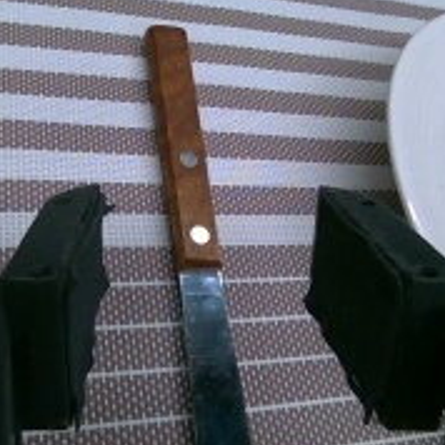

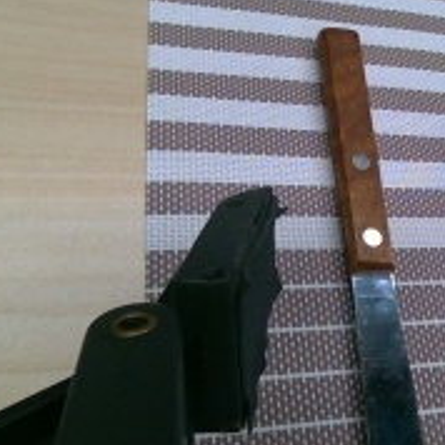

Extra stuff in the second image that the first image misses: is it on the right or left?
Left.
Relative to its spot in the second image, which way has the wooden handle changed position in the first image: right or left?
Left.
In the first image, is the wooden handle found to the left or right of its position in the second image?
Left.
